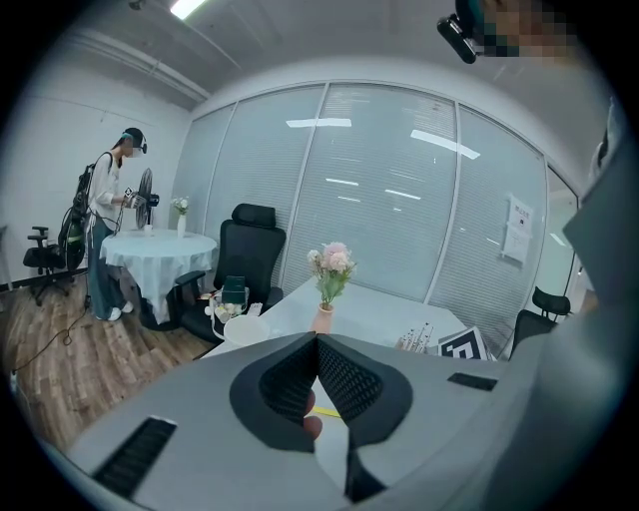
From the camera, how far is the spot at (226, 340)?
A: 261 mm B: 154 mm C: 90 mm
A: 261 mm
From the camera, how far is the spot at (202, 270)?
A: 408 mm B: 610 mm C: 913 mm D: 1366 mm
C: 913 mm
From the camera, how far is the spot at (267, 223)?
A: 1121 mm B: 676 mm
A: 1121 mm
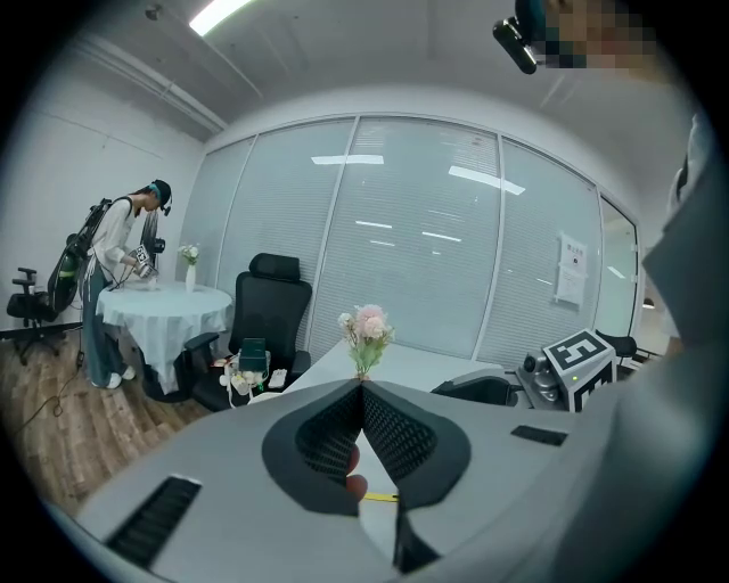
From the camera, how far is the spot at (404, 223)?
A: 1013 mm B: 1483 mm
A: 1013 mm
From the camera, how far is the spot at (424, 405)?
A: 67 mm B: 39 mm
A: 67 mm
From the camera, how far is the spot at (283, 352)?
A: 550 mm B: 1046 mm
B: 1046 mm
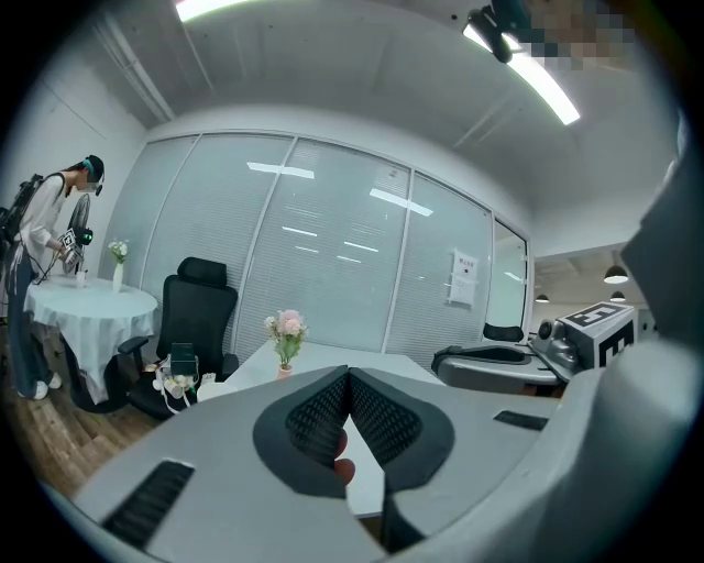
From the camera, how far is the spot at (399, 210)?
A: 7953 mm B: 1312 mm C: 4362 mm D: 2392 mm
B: 1312 mm
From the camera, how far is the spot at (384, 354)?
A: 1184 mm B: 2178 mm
A: 1184 mm
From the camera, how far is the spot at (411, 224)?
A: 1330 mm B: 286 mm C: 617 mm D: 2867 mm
A: 1330 mm
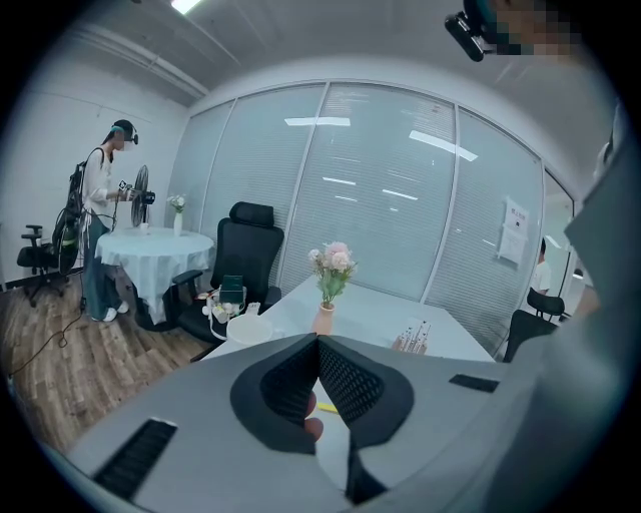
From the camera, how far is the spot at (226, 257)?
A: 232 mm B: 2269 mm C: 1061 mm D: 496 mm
C: 1061 mm
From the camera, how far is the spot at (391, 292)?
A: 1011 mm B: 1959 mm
A: 1011 mm
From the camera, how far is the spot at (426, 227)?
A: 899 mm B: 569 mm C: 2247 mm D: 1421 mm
A: 899 mm
